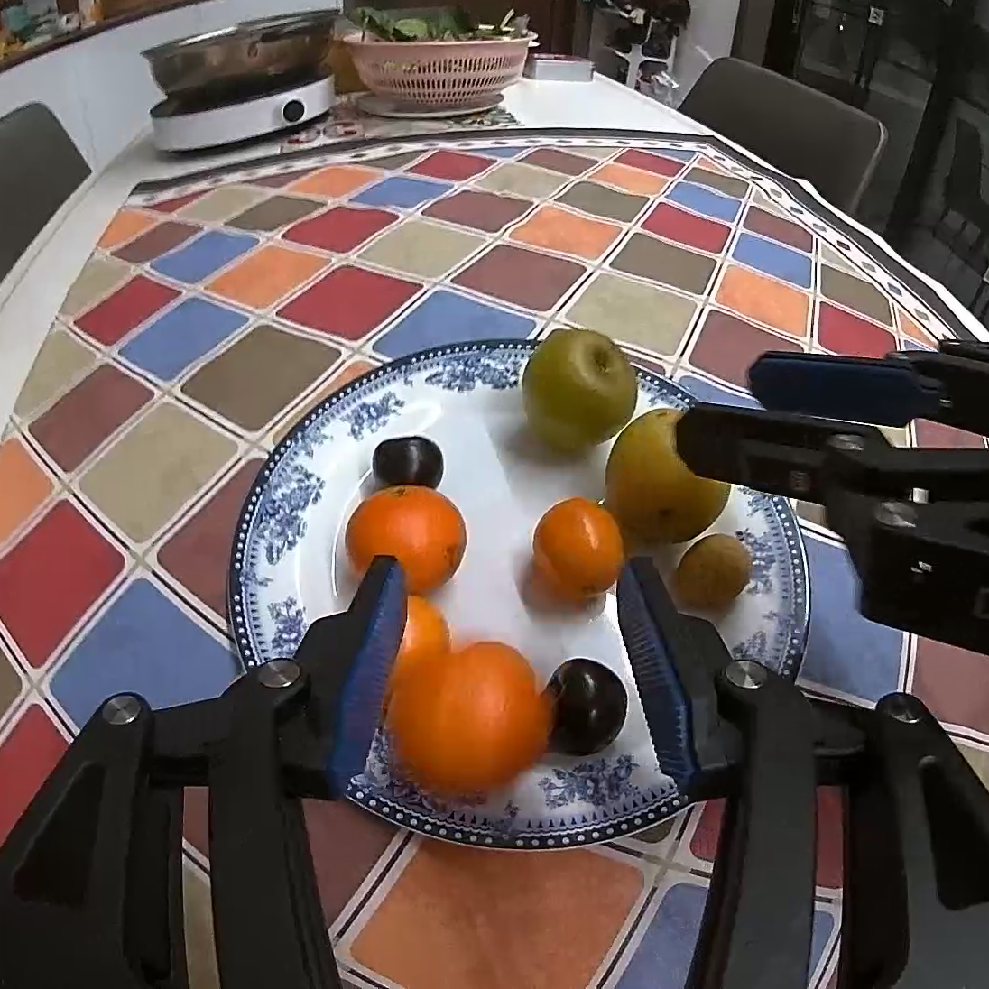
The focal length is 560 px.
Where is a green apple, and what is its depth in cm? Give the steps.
Pixel: (580, 383)
Opposite edges: (535, 432), (618, 348)
Size in pixels = √((618 - 535)² + (432 - 348)²) = 118 px
Physical size ≈ 4.8 cm
Depth = focal length × physical size / size in pixels = 560 × 4.8 / 118 = 22.8 cm
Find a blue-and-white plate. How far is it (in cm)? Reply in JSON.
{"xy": [460, 396], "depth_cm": 25.1}
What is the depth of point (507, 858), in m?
0.129
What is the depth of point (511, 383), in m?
0.257
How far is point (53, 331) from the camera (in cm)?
29.0
